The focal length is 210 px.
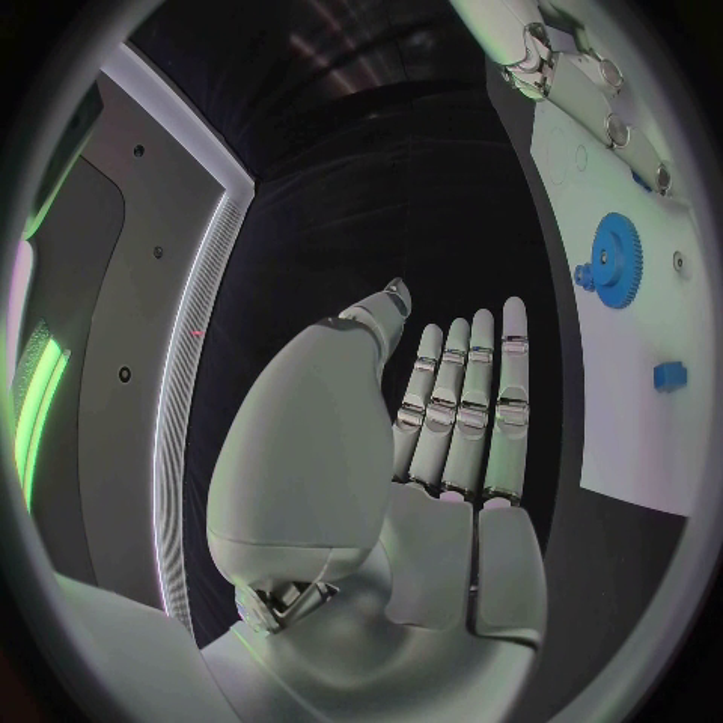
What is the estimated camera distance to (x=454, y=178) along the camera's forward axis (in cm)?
66.7

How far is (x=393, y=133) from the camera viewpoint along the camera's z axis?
2.843 ft

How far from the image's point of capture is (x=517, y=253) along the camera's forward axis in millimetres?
523

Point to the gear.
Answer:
(615, 261)

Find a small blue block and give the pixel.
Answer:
(669, 372)

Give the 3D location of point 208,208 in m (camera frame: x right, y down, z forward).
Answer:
(-1.169, -0.919, 1.095)

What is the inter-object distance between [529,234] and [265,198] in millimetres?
1628

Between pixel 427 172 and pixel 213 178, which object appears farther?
pixel 213 178

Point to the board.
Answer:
(633, 437)

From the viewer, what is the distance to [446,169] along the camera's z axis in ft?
2.261

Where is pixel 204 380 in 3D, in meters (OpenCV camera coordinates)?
(-0.980, 0.088, 1.016)

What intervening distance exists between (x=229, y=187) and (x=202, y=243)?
465 mm

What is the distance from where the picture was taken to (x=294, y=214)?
100.6cm

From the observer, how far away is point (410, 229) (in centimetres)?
68.9

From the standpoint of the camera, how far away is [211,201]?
1.105 m

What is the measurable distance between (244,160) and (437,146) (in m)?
1.503

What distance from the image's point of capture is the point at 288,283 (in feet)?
2.868

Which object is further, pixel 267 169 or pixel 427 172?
pixel 267 169

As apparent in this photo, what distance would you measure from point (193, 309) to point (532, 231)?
1.808 m

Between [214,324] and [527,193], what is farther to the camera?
[214,324]
